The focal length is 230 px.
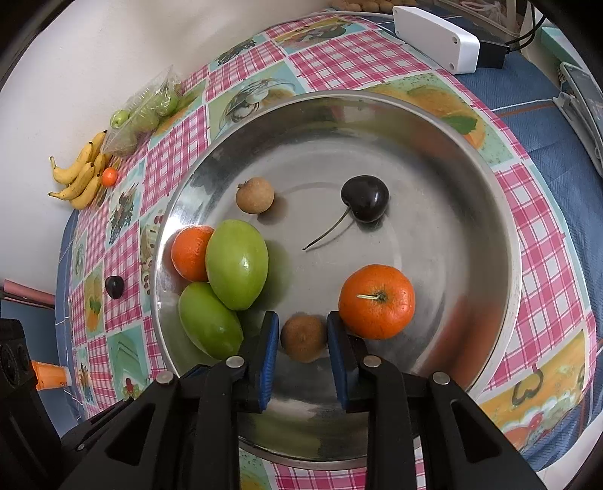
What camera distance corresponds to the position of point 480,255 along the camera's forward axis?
0.092 metres

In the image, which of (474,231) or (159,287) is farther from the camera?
(159,287)

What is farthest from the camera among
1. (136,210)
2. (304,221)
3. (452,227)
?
(136,210)

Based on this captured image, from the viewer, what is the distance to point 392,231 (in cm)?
12.8

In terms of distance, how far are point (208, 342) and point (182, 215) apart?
102mm

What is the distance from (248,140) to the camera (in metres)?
0.159

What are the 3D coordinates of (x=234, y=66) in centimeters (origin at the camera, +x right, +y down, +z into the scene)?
(-10.1, -29.8, 25.4)

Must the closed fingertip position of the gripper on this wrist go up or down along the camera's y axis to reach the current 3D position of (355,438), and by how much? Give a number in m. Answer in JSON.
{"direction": "down", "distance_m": 0.056}

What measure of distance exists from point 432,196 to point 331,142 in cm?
8.0

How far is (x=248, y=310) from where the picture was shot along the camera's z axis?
0.500 ft

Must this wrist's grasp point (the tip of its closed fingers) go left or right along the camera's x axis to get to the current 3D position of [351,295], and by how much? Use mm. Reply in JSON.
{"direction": "right", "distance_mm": 22}

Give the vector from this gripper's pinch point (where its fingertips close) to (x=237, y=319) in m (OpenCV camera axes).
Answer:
(-0.041, 0.002, 0.011)

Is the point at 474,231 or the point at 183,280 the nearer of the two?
the point at 474,231

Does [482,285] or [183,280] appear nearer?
[482,285]

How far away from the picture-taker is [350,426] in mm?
101

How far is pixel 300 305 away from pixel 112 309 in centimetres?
27.3

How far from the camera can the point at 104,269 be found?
26.2 cm

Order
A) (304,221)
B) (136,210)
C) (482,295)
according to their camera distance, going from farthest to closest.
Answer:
(136,210) > (304,221) > (482,295)

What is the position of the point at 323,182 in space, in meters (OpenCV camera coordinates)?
(0.016, -0.052, 0.152)

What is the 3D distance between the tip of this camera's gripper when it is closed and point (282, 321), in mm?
18

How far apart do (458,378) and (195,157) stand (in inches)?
11.31

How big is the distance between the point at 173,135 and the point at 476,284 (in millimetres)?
364

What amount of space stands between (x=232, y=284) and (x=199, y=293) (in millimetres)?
28

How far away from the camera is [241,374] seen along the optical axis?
7.3 cm

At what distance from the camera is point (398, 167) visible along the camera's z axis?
0.130 m

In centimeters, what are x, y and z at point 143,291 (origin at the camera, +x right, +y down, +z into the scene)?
(-16.8, 3.4, 20.4)

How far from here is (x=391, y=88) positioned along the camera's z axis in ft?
0.489
